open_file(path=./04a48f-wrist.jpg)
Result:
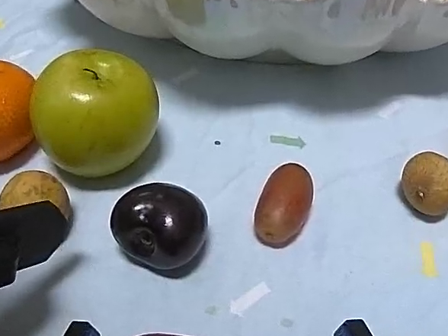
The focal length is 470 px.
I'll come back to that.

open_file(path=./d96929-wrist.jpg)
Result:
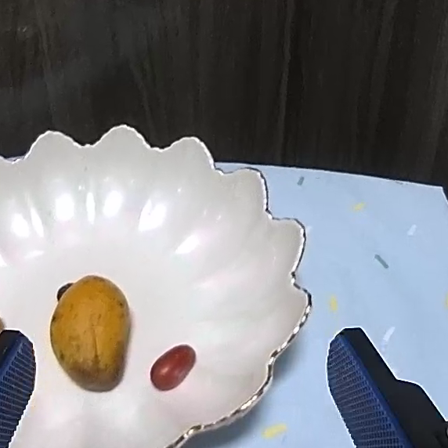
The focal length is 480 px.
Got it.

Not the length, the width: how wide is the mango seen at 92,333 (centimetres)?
5 cm
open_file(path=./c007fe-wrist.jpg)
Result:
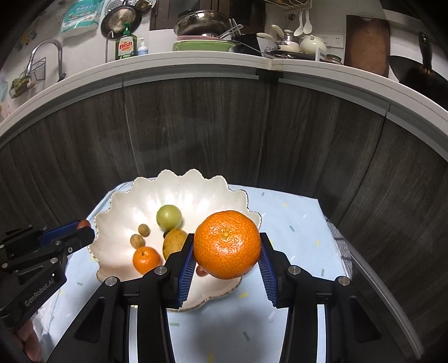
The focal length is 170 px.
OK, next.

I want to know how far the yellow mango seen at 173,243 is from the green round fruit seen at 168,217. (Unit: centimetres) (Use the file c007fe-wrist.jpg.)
5 cm
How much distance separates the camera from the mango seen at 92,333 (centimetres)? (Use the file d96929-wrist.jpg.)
28 cm
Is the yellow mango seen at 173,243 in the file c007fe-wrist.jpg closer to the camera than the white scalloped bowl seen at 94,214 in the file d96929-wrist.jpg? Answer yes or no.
yes
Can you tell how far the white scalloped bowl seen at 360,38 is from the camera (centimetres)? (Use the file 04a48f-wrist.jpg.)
16 cm
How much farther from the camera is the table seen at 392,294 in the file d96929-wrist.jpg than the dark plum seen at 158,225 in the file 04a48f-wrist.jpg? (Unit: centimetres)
20 cm
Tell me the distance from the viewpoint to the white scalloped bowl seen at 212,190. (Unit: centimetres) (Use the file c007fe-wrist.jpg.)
35 cm
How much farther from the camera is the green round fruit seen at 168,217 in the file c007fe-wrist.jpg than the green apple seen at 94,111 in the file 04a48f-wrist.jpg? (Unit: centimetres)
14 cm
